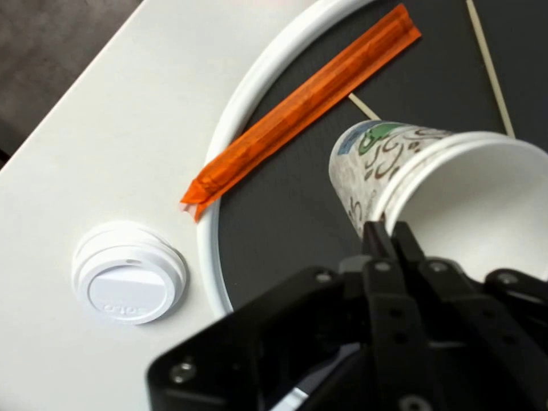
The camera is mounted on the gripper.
the spot at (296, 299) depth (from camera) ... 10.9 cm
camera range to the spot at (66, 138) ... 34.4 cm
the spot at (135, 82) range from camera ... 32.7 cm
